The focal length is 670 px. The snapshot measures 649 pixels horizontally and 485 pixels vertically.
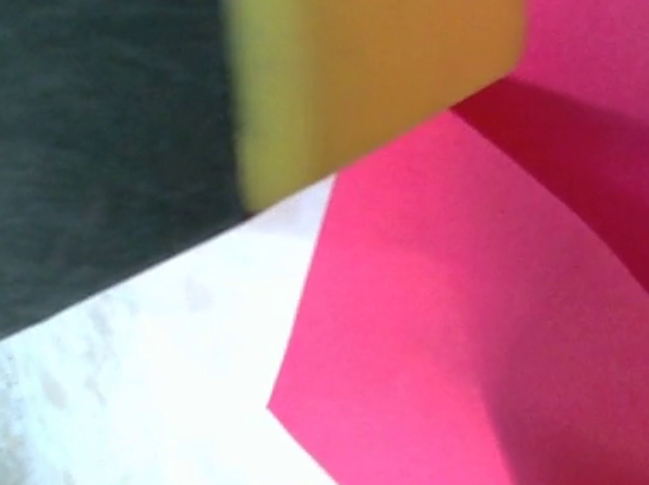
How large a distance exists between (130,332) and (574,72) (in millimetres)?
162

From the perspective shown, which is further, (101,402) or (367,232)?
(101,402)

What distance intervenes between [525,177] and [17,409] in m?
0.286

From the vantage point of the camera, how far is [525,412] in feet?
0.341

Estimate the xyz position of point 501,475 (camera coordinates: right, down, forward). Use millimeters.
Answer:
(30, 39, 109)

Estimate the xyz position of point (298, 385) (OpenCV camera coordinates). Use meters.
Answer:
(-0.005, 0.032, 0.148)

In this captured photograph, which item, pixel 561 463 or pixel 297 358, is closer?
pixel 561 463

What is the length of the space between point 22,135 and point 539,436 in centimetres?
8.9

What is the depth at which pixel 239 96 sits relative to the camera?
4.7 cm

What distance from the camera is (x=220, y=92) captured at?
0.046 m

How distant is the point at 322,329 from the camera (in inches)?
5.46

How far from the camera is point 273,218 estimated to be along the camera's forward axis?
148mm

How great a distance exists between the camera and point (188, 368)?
18.7 cm

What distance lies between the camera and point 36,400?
0.289 meters

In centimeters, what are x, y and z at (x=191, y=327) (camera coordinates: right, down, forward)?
(-3.5, 2.3, 18.1)

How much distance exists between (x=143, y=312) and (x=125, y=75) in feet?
0.547

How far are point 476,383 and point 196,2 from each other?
85 millimetres

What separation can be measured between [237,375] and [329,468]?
0.037 m

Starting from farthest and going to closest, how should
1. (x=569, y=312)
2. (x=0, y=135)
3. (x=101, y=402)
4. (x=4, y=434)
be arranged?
(x=4, y=434) → (x=101, y=402) → (x=569, y=312) → (x=0, y=135)

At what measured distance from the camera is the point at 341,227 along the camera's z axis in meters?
0.128

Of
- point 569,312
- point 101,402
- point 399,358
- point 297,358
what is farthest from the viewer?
point 101,402

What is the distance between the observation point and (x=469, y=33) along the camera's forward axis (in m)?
0.064
